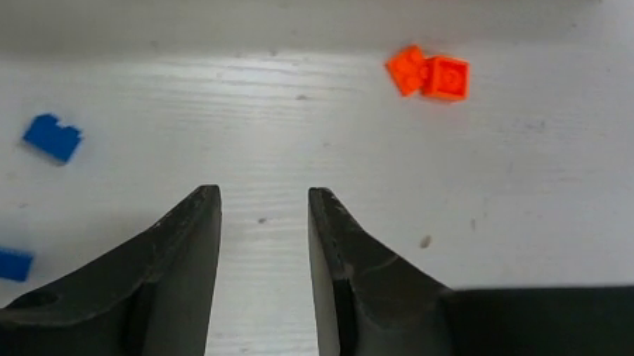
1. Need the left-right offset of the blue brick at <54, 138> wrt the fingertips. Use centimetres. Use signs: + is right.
-7.1
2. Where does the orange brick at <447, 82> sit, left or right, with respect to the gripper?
right
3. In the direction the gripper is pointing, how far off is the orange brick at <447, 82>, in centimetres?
7.6
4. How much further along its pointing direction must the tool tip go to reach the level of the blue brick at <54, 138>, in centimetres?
3.0
